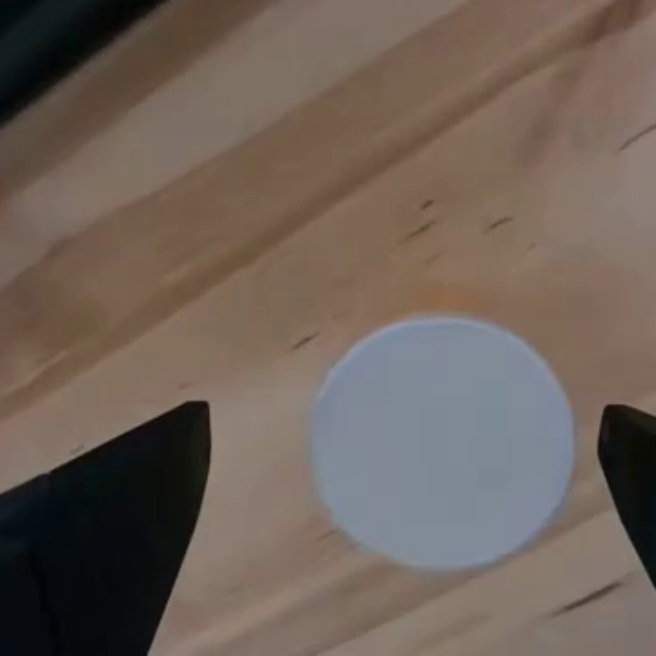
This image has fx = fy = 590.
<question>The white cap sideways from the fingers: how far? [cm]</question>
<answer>Right by 0.3 centimeters</answer>
